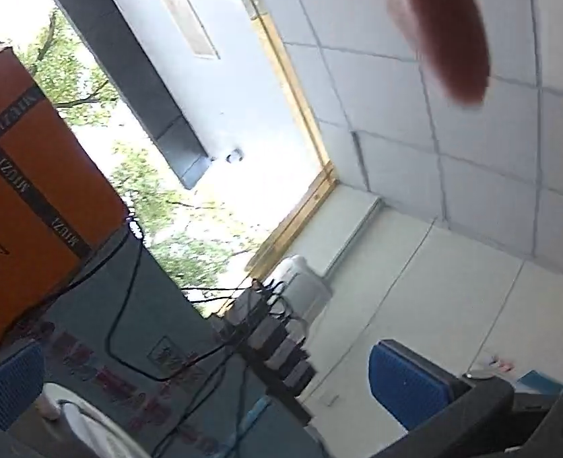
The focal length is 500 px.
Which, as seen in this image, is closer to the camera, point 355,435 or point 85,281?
point 85,281

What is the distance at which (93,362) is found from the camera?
0.496m

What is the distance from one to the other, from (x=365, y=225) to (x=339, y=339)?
81.4 centimetres

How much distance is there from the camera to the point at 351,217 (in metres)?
3.315

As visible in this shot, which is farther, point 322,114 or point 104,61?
point 104,61

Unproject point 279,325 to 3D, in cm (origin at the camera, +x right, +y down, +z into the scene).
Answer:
(-0.1, 15.7, 81.1)

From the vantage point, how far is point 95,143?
3.632 m

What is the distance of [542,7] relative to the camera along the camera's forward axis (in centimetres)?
156.9

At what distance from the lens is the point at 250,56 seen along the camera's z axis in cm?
301.9

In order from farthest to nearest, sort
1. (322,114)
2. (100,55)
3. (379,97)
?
1. (100,55)
2. (322,114)
3. (379,97)

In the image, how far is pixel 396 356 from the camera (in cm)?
12.6

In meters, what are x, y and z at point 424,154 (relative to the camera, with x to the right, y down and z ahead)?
(0.806, -0.408, 2.719)

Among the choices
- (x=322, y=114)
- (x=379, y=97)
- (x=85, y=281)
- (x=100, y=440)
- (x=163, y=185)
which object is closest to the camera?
(x=100, y=440)

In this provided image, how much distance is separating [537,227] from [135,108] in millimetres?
2952

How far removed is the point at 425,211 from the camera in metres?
3.110

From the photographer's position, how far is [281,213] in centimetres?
353.2

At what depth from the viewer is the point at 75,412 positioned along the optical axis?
0.209m

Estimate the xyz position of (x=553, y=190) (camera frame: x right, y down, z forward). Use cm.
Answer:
(135.4, -18.3, 223.0)

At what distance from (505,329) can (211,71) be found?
2540 mm

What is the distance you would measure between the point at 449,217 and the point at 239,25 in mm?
1715

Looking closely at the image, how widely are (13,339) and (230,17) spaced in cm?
279.1

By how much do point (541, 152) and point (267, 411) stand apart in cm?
189.2
